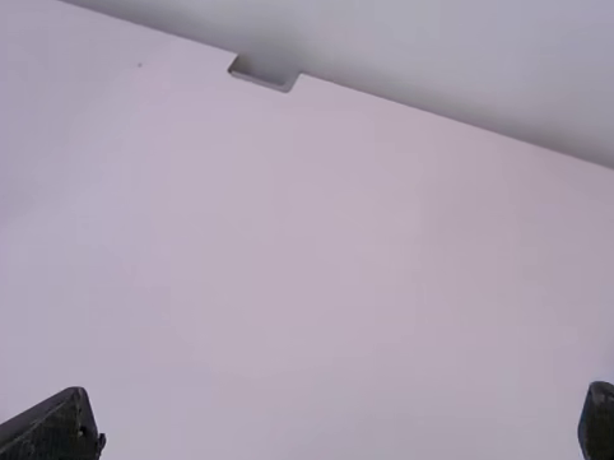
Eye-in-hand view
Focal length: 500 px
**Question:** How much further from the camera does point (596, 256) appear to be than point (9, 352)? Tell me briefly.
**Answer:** Around 0.052 meters, I think.

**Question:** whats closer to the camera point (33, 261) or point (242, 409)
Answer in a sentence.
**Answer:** Point (242, 409) is closer.

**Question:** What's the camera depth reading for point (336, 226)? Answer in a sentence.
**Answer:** Its depth is about 0.395 meters.

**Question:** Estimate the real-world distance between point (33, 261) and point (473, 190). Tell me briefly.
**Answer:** Straight line: 0.346 meters.

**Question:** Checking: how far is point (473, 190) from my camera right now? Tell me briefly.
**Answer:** About 0.418 meters from the camera.

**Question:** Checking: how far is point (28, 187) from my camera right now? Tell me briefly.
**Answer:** Roughly 0.403 meters.

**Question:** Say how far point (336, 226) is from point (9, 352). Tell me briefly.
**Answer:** Looks like 0.241 meters.

